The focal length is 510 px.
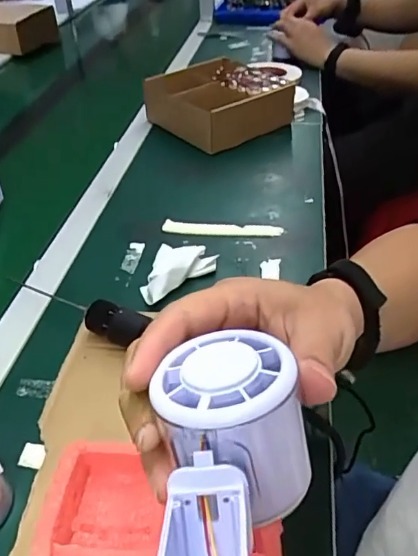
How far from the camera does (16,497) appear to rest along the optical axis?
0.390m

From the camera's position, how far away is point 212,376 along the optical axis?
7.67 inches

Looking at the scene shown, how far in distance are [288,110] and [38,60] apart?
0.732m

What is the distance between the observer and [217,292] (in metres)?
0.247

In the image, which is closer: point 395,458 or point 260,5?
point 395,458

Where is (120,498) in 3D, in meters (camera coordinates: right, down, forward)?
(-0.063, 0.157, 0.365)

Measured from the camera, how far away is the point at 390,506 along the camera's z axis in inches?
16.45

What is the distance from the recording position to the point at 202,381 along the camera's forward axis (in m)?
0.193

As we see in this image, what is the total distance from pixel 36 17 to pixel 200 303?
123.0cm

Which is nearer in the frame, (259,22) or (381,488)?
(381,488)

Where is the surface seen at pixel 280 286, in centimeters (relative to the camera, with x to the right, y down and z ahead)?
(3.8, 0.4, 27.0)

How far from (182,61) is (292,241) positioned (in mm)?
819

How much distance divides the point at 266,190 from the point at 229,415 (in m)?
0.562

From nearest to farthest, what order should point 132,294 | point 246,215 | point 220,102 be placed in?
point 132,294 < point 246,215 < point 220,102

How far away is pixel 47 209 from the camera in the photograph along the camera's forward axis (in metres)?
0.818

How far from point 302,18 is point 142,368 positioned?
3.880 feet

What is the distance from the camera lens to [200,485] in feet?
0.568

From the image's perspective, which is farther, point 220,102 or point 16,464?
point 220,102

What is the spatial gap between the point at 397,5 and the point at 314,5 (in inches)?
7.90

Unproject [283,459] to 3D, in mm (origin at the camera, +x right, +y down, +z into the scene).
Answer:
(28, 68, 193)

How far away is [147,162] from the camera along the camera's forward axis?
0.784 metres

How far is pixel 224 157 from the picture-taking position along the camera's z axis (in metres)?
0.801

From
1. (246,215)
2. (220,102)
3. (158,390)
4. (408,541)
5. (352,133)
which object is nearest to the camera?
(158,390)
